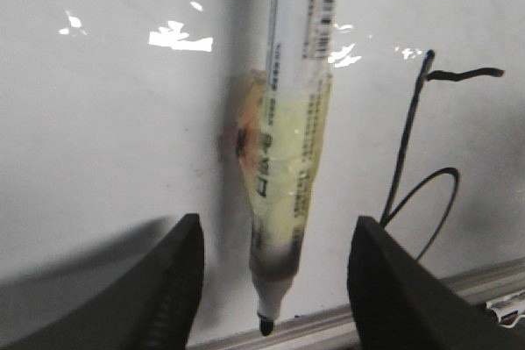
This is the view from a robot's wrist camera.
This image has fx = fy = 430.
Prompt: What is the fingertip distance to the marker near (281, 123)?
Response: around 0.034 m

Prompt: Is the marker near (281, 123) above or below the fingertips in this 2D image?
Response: above

